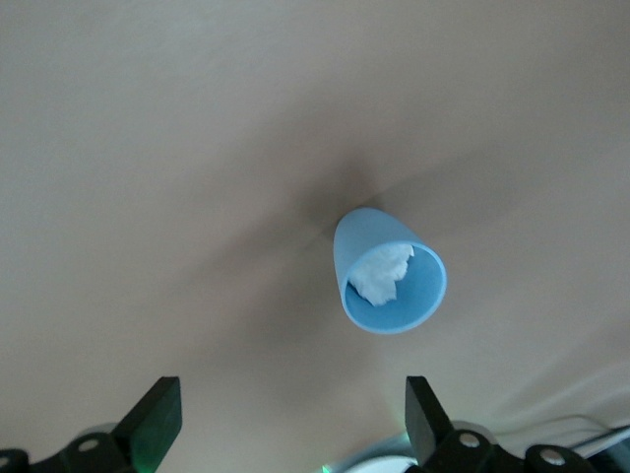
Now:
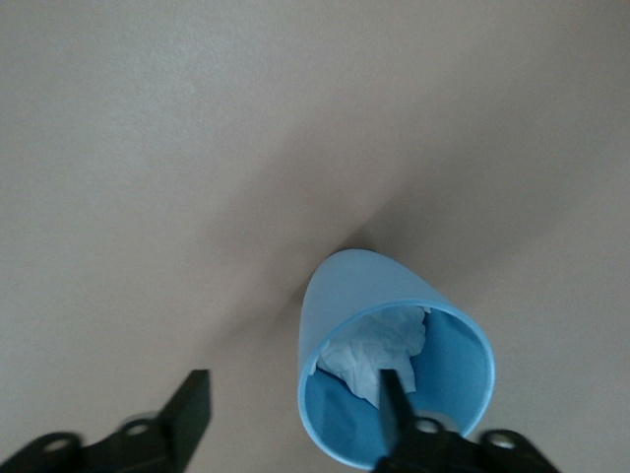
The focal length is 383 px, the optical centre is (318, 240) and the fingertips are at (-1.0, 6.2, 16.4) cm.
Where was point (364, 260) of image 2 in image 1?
[375, 216]
